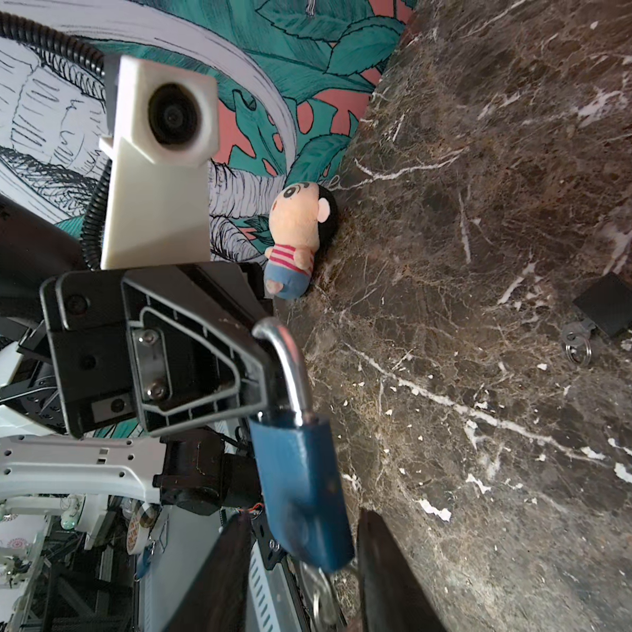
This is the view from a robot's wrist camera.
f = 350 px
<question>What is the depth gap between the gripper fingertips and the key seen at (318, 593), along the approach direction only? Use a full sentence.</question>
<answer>The key seen at (318, 593) lies ahead of the gripper tips, along the gripper axis, by 14.6 cm.</answer>
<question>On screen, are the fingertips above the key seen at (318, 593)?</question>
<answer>Yes.</answer>
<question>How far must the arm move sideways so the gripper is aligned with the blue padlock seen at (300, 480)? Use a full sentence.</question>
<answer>The lateral move that lines the hand up with the blue padlock seen at (300, 480) is 0.1 cm right.</answer>
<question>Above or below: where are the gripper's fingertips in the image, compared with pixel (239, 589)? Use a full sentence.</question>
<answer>In the image, the gripper's fingertips are above pixel (239, 589).</answer>
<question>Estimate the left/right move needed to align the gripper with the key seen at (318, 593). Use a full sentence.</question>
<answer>With respect to the gripper tips, the lateral displacement of the key seen at (318, 593) is 2.1 cm right.</answer>
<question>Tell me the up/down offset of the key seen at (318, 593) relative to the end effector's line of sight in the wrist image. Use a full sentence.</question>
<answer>In the tool frame, the up-or-down offset from the tool line to the key seen at (318, 593) is 30.0 cm down.</answer>
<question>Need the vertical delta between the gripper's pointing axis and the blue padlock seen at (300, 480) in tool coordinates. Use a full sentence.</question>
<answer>In the eye-in-hand camera, the up/down gap between the gripper's aim and the blue padlock seen at (300, 480) is 1.3 cm up.</answer>
